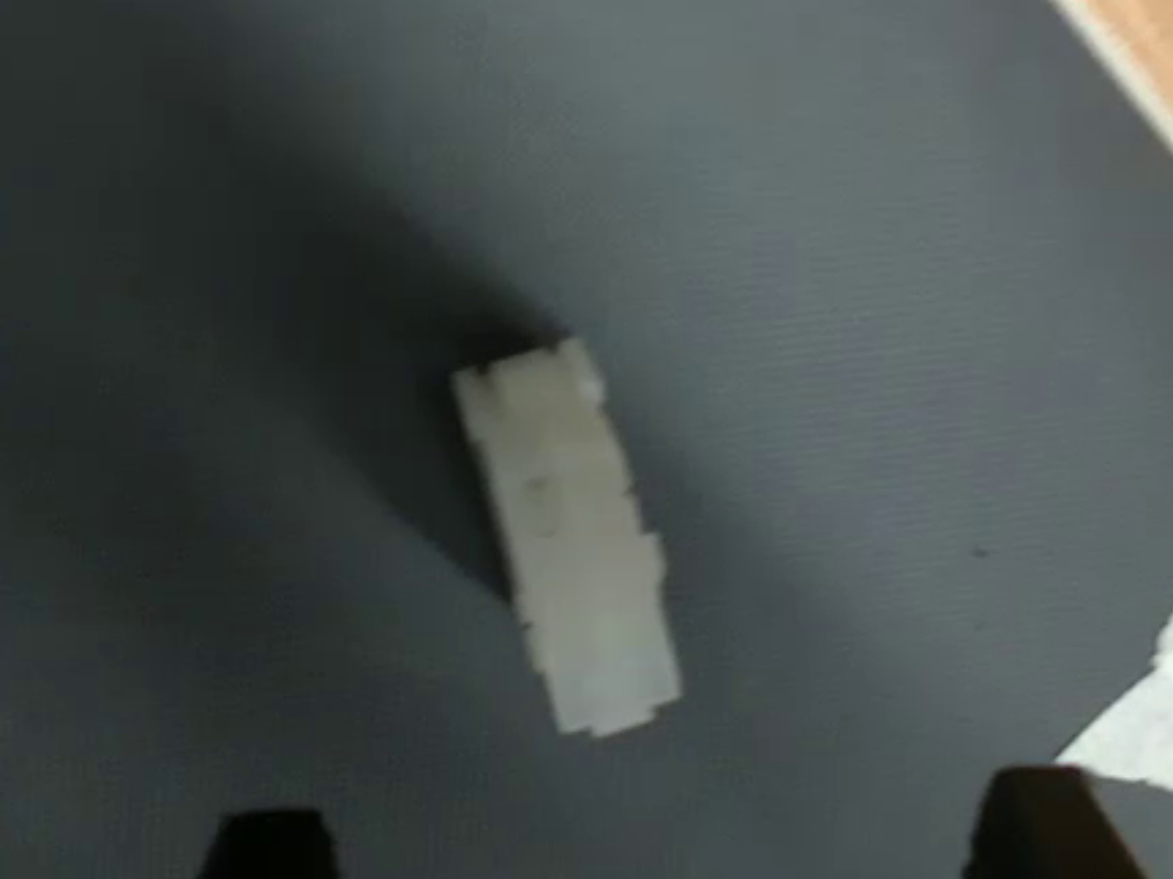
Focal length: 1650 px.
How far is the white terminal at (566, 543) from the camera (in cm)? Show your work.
Real size ≈ 1.2 cm
Edges: (506, 561), (642, 521)
Size in the image = √((642 − 506)² + (561 − 521)²) = 142 px
Depth = focal length × real size / size in the image = 1650 × 1.2 / 142 = 13.9 cm
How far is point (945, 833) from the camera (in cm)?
17.7
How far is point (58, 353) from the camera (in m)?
0.153
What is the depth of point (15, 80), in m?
0.146
